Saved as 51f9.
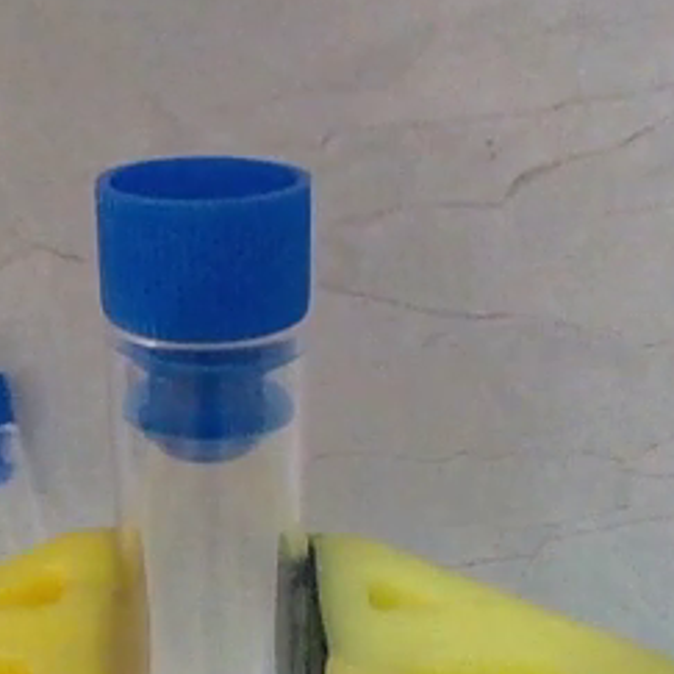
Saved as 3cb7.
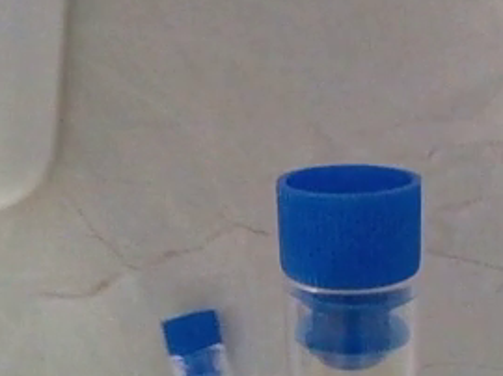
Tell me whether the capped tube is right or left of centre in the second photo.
right
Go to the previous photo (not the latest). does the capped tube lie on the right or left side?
left
